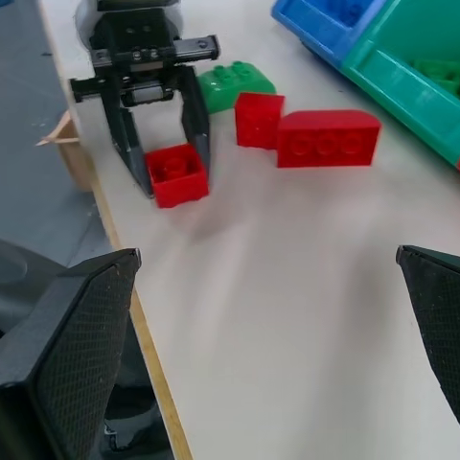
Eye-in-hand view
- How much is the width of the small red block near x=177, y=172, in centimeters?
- 3.2 centimetres
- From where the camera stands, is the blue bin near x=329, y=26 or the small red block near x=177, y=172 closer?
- The small red block
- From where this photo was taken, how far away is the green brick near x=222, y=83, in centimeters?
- 28.4 centimetres
